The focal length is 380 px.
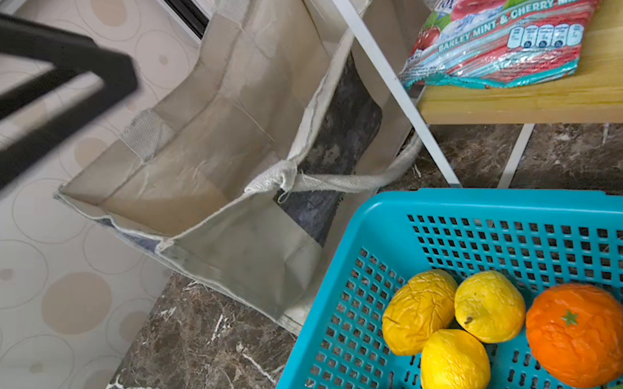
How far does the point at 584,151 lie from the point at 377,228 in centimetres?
22.2

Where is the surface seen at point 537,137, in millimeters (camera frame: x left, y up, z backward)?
(-252, 58, -395)

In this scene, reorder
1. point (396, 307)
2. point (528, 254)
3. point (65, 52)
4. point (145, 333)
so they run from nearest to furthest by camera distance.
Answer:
1. point (65, 52)
2. point (528, 254)
3. point (396, 307)
4. point (145, 333)

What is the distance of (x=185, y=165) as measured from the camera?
1.503 feet

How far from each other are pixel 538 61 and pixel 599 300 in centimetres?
15.2

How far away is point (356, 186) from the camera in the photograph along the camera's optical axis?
326 mm

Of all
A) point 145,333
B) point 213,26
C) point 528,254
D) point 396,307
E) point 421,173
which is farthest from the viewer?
point 145,333

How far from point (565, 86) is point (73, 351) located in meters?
0.829

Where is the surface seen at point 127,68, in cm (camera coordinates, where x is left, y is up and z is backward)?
(7.8, 5.0, -17.7)

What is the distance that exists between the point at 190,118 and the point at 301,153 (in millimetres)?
191

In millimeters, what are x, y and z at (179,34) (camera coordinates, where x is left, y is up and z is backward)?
(265, 305, -841)

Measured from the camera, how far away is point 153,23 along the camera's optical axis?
0.806 m

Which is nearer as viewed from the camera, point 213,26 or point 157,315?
point 213,26

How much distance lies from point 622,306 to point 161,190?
1.467 feet

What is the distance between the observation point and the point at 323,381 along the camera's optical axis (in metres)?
0.311

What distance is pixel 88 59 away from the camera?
0.167 metres

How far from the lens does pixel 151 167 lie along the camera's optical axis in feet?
1.453

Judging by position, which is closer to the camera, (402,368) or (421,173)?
(402,368)

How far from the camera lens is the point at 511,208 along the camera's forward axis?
0.834ft

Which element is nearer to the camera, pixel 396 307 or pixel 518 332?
pixel 518 332

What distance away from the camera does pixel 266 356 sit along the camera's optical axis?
1.546 feet

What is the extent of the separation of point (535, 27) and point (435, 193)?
132 mm

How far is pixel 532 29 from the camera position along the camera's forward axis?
0.216 m
